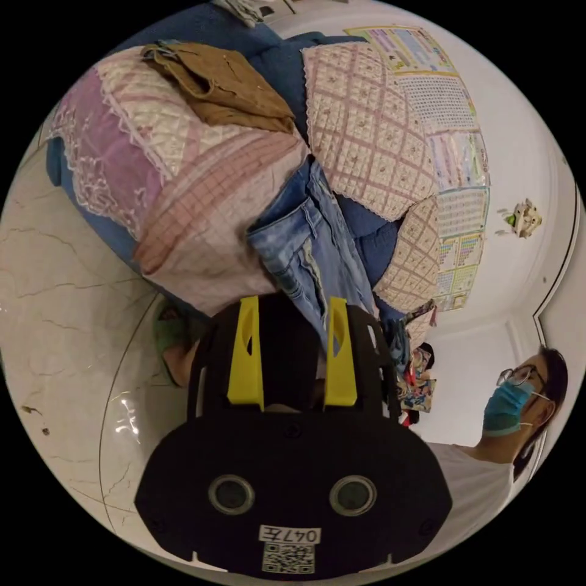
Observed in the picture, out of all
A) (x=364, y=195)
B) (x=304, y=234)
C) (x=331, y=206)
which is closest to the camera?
(x=304, y=234)

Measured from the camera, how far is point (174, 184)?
18.7 cm

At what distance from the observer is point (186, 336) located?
70.2 centimetres

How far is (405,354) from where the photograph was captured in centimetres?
119.3

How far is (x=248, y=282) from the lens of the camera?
326 mm

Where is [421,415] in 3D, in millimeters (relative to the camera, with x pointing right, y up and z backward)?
(2425, -2242, -2280)

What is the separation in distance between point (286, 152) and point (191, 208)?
0.398 meters

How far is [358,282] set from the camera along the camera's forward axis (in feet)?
3.072

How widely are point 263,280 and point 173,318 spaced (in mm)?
625

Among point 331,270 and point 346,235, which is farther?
point 346,235

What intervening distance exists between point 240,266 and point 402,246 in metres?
1.261

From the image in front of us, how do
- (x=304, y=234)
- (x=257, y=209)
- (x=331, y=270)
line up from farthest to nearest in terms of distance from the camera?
(x=331, y=270)
(x=304, y=234)
(x=257, y=209)

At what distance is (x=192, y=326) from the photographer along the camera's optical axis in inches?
29.28

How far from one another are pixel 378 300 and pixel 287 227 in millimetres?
1431

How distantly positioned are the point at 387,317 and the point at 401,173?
1367 millimetres

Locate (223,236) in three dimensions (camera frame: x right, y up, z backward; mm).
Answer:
(-117, 101, -258)

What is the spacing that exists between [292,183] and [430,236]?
4.296 ft

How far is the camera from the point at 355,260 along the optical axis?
0.968 m

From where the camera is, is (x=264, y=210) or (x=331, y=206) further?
(x=331, y=206)

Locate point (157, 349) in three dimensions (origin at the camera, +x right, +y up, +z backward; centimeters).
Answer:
(-62.0, -23.1, -60.8)

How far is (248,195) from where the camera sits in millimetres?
278

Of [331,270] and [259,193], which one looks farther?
[331,270]

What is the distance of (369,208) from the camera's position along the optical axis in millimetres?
878
